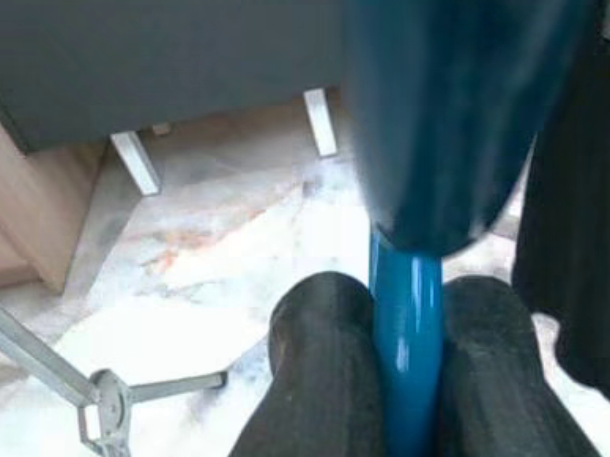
How far into the scene is the point at x=366, y=386, counting from the camera?
2.8 inches.
The point at x=484, y=300 from the point at x=606, y=144, distance?
15.5 inches.
Depth reading at the point at x=483, y=341?
3.1 inches.
Which one's nearer, the point at x=68, y=323 or the point at x=484, y=300?
The point at x=484, y=300.
How far does the point at x=275, y=278 sit from the point at x=366, y=386?
41.7 inches.
